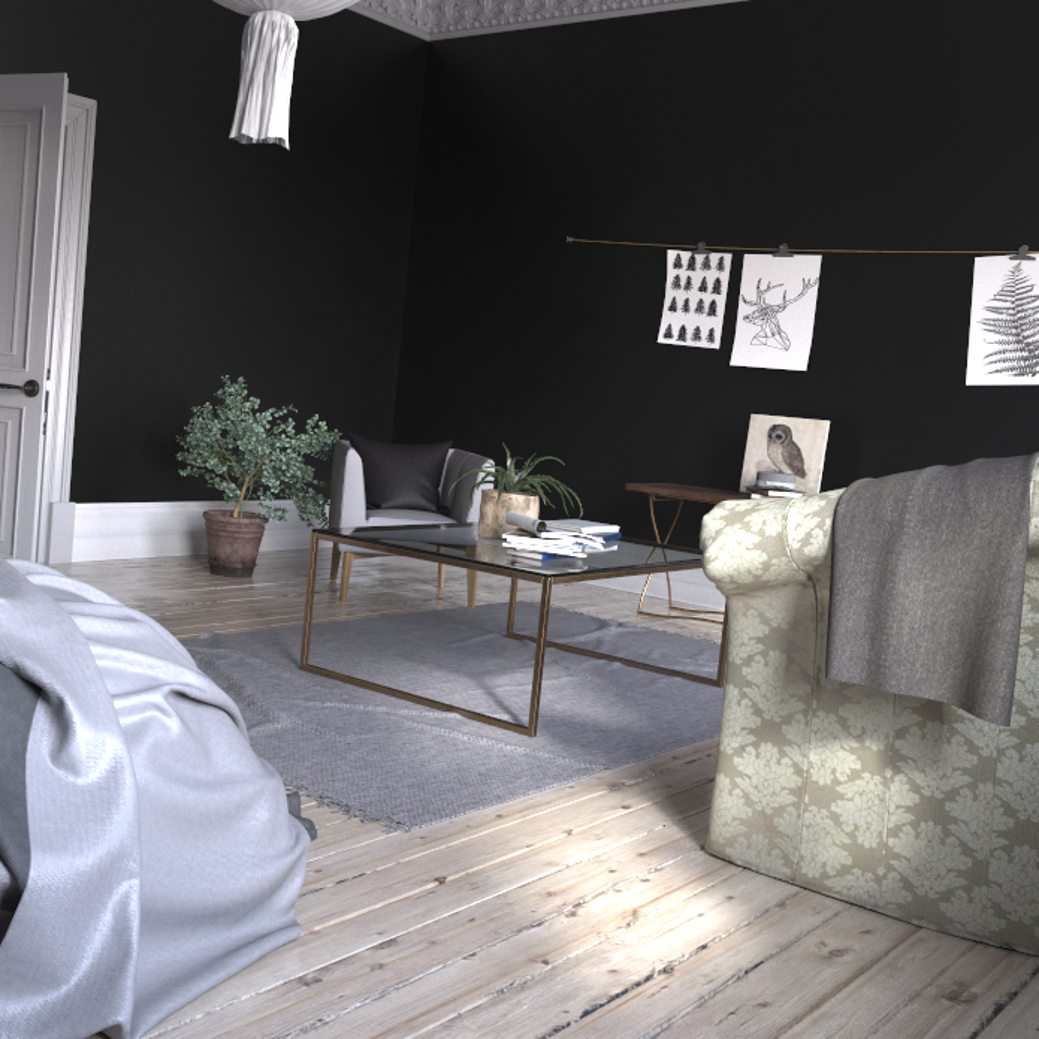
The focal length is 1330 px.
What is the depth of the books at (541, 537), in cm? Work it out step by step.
Edges: (502, 536), (574, 540)
Physical size ~ 26.9 cm
Size in pixels = sqrt((574 - 502)**2 + (540 - 536)**2) = 72 px
Distance from the camera = focal length * physical size / size in pixels = 1330 * 26.9 / 72 = 496.9 cm
